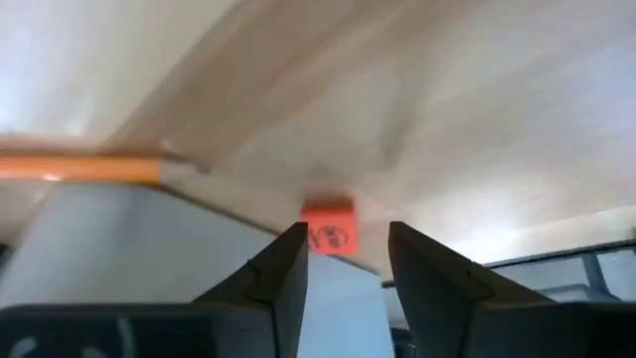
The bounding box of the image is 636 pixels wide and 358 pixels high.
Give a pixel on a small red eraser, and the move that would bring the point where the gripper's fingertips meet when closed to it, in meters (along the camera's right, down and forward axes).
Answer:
(328, 223), offset (-0.007, -0.004, 0.007)

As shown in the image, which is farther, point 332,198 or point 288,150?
point 332,198

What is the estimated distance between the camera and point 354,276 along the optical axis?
171 millimetres

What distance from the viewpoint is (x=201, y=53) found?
0.063 meters

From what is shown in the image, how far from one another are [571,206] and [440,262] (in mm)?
79

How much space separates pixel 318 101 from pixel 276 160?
0.027 meters

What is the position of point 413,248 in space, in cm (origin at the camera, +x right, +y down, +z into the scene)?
(2.4, 1.7, 8.4)

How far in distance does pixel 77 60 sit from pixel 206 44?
1.10 inches

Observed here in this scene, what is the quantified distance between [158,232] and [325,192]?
5.5 centimetres

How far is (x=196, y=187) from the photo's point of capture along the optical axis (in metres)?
0.109

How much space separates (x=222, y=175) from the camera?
10.2 cm

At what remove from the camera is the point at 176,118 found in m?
0.080

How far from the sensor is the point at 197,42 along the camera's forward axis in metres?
0.061

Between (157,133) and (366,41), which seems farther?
(157,133)

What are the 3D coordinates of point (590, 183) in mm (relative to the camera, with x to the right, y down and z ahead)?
(88, 1, 104)

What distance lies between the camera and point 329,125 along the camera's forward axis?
8.1 centimetres

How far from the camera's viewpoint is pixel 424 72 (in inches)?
2.62
